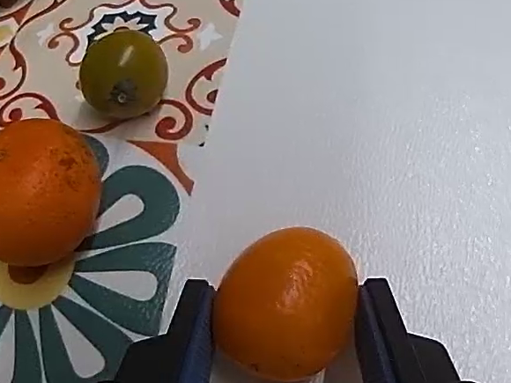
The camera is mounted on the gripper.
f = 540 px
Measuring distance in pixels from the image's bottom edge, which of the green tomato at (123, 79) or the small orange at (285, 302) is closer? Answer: The small orange
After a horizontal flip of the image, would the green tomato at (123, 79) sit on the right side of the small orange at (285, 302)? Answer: Yes
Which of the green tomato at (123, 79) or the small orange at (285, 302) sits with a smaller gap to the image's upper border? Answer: The green tomato
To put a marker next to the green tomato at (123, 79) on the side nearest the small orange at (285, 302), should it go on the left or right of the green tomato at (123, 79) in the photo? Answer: Right
